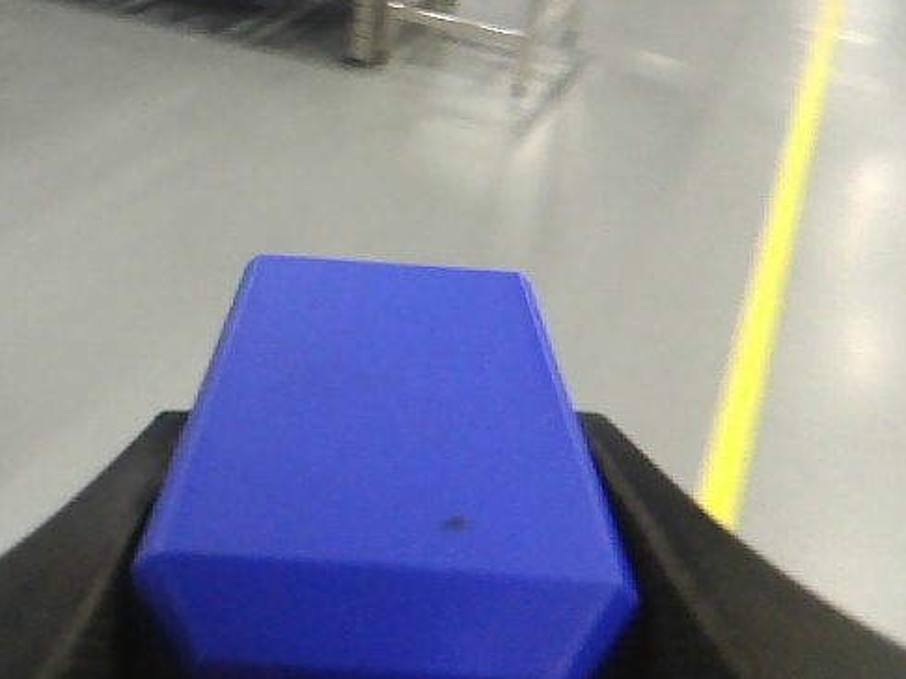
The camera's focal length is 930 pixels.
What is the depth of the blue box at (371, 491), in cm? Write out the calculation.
True size: about 4.5 cm
Edges: (163, 491), (603, 491)
Size in pixels = 603 - 163 = 440 px
Depth = focal length * true size / size in pixels = 930 * 4.5 / 440 = 9.5 cm
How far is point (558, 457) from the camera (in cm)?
10.2
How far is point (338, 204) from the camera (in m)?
2.207
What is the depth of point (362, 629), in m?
0.084
